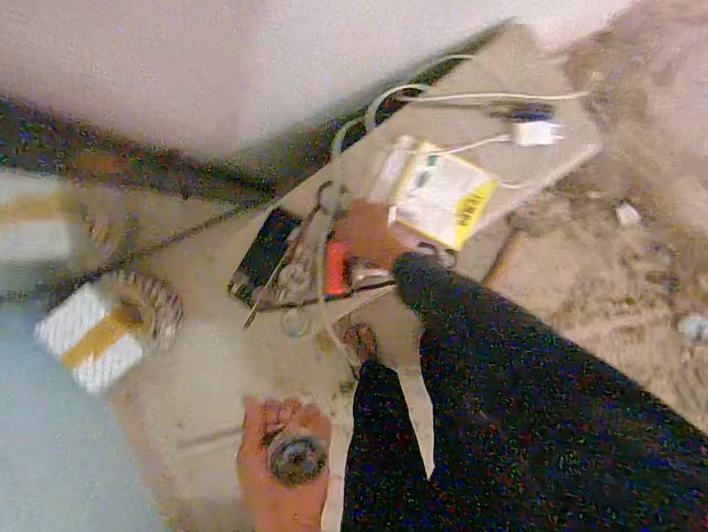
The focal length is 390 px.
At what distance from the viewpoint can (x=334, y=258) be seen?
670 mm

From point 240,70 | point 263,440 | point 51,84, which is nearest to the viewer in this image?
point 263,440

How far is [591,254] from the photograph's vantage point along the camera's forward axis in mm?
1148

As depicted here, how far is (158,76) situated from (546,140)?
0.567m

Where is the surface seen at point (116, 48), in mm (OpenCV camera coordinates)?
(-289, -264, 470)

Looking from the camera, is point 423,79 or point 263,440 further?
point 423,79

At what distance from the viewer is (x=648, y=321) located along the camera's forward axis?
44.22 inches

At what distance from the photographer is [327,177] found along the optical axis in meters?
0.670

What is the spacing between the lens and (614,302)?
3.743 feet

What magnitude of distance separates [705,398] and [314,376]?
114.6 centimetres

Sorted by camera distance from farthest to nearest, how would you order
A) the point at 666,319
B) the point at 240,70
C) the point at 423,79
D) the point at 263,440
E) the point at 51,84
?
1. the point at 666,319
2. the point at 423,79
3. the point at 240,70
4. the point at 51,84
5. the point at 263,440

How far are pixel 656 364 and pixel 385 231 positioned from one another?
98.2cm

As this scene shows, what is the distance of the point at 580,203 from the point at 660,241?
0.217m

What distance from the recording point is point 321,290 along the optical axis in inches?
26.59

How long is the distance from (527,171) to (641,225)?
2.165 feet

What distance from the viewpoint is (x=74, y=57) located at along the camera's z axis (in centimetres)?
43.5

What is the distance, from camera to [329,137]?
674 millimetres

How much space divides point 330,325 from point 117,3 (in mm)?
531

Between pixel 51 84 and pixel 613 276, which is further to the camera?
pixel 613 276

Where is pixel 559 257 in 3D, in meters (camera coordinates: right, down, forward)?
(0.597, -0.024, 1.175)

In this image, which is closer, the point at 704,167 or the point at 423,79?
the point at 423,79

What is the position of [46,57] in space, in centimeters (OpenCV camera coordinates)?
(-33.1, -22.3, 41.2)

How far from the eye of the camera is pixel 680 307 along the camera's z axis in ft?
3.587
